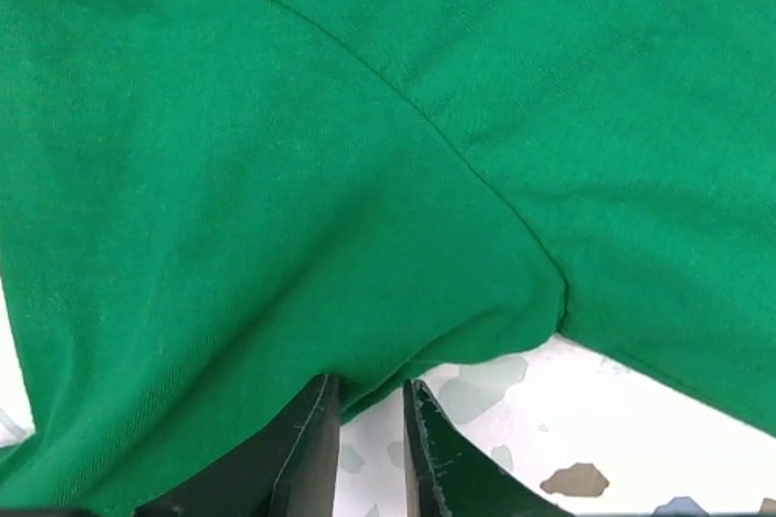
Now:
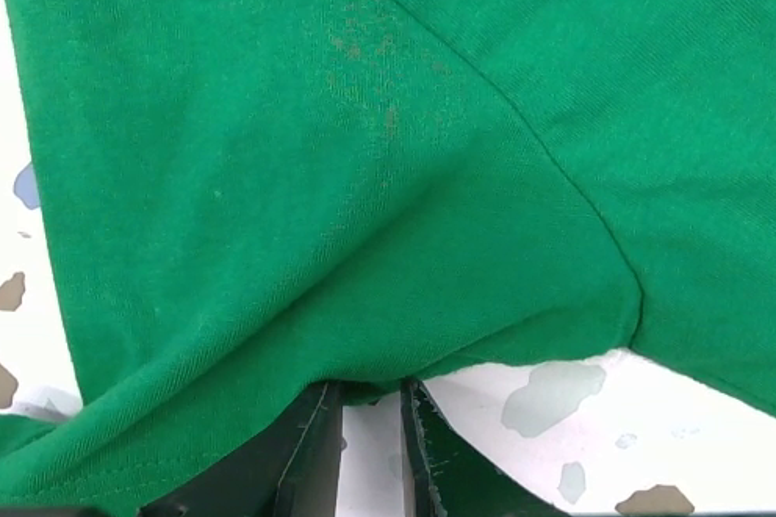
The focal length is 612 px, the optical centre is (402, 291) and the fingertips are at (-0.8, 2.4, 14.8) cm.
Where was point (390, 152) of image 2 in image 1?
[325, 170]
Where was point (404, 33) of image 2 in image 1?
[337, 63]
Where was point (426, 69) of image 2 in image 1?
[356, 95]
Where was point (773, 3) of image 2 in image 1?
[659, 38]
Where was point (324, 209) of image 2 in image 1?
[270, 218]
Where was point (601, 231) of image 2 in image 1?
[524, 231]
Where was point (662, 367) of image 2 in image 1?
[585, 349]
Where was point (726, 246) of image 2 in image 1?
[629, 245]
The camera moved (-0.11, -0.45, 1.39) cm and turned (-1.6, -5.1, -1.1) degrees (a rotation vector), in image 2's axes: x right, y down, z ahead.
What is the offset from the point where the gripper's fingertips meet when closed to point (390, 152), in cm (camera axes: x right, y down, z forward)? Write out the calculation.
Same point in image 1: (325, 170)
Lens distortion: small
Corrected for the turn = (325, 170) rotated by (1.6, 5.1, 1.1) degrees = (382, 152)
Disparity in x = 382 - 390 = -8 px, too small to triangulate
Depth ≈ 13.6 cm
Right of the camera = (x - centre x) * depth / focal length = (390 - 402) * 13.6 / 612 = -0.3 cm
Down from the camera = (y - centre y) * depth / focal length = (152 - 291) * 13.6 / 612 = -3.1 cm
Offset = (right, down, depth) - fingertips = (-0.3, -3.1, 13.6) - (-0.8, 2.4, 14.8) = (0.5, -5.5, -1.2) cm
Would the fingertips close on that exact spot? no
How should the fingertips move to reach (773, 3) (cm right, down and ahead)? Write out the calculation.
Same point in image 1: (659, 38)
Lens distortion: small
Corrected for the turn = (659, 38) rotated by (1.6, 5.1, 1.1) degrees = (735, 12)
Disparity in x = 735 - 773 = -38 px
Pixels from centre = 735 - 402 = 333 px
Depth = (focal length * move right - pixels from centre * move ahead) / disparity = (612 * (-0.11) - 333 * 1.39) / (-38) = (-67.32 - 462.87) / (-38) = -530.19 / (-38) = 14.0 cm
Right of the camera ≈ 8.7 cm
Down from the camera ≈ -6.6 cm
Offset = (right, down, depth) - fingertips = (8.7, -6.6, 14.0) - (-0.8, 2.4, 14.8) = (9.5, -9.0, -0.8) cm
Would the fingertips close on that exact spot? no
